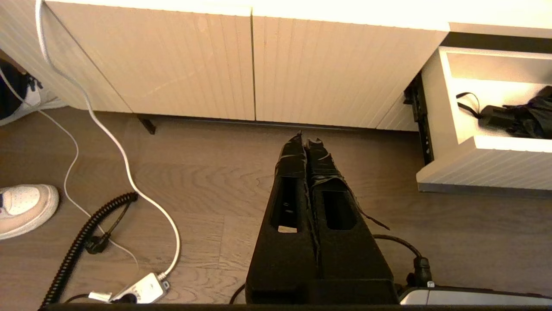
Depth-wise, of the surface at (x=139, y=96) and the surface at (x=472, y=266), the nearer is the surface at (x=139, y=96).
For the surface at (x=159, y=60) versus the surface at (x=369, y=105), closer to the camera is the surface at (x=159, y=60).
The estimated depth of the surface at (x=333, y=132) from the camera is 0.847m.
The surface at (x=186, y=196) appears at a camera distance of 0.769m.
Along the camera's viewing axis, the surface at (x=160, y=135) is 0.837m out.
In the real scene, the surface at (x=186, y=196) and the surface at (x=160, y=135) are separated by 0.209m, point to point.
